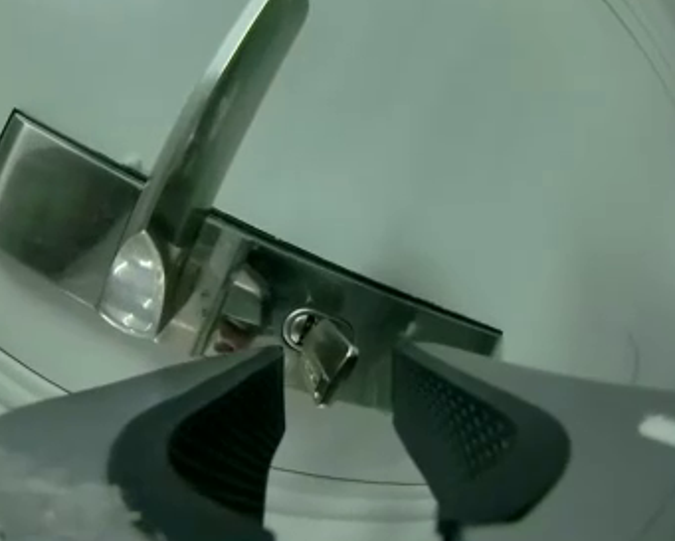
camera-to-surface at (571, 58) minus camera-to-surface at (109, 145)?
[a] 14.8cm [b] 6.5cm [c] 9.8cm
[b] 6.5cm
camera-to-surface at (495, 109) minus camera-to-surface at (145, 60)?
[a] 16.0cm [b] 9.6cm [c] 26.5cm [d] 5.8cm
[d] 5.8cm
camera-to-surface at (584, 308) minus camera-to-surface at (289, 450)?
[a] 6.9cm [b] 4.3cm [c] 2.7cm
[a] 6.9cm
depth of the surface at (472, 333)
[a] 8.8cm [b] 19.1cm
[b] 19.1cm
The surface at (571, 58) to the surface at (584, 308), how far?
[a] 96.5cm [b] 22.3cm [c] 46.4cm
[b] 22.3cm
